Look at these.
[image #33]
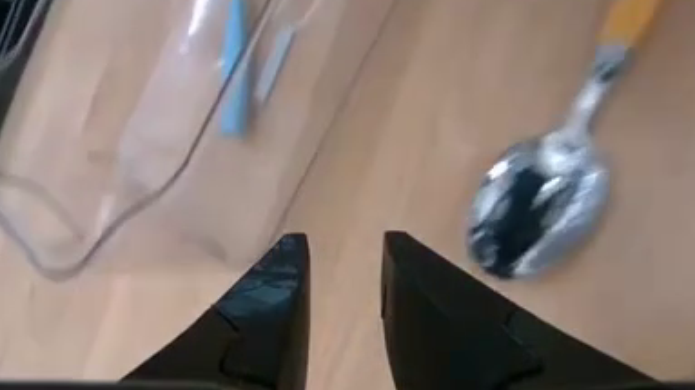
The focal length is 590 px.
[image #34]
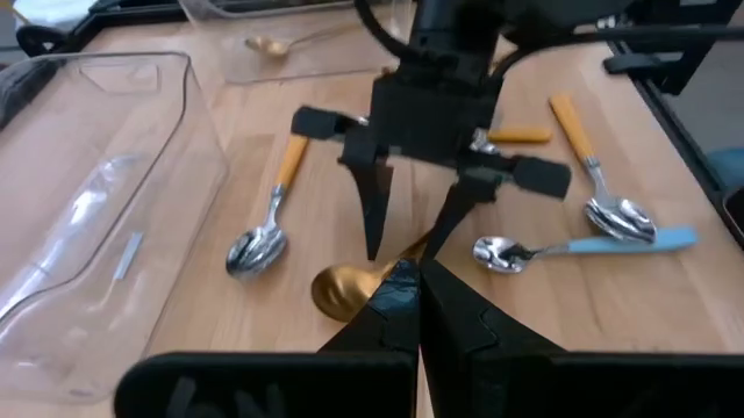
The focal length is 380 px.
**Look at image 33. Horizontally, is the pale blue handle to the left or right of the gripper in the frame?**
left

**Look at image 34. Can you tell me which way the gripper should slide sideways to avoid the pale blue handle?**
left

